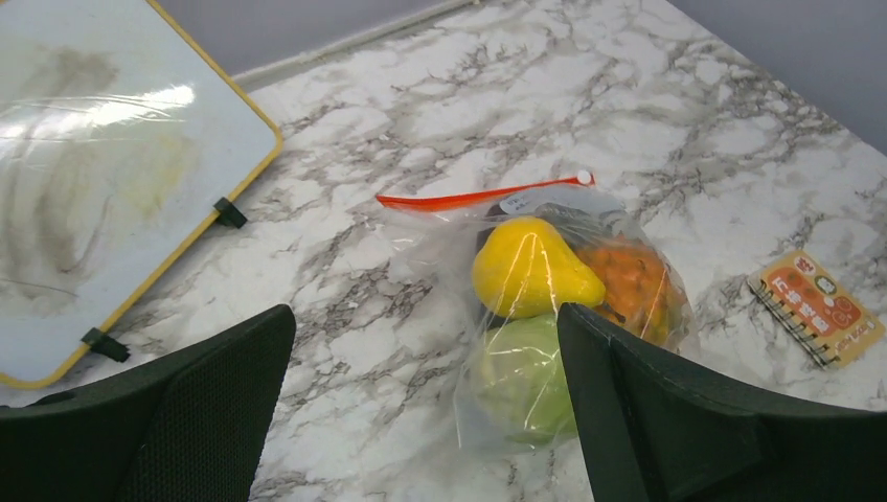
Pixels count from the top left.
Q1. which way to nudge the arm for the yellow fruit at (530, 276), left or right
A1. right

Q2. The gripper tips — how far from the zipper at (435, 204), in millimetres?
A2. 332

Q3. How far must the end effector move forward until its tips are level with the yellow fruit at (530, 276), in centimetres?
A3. 10.3

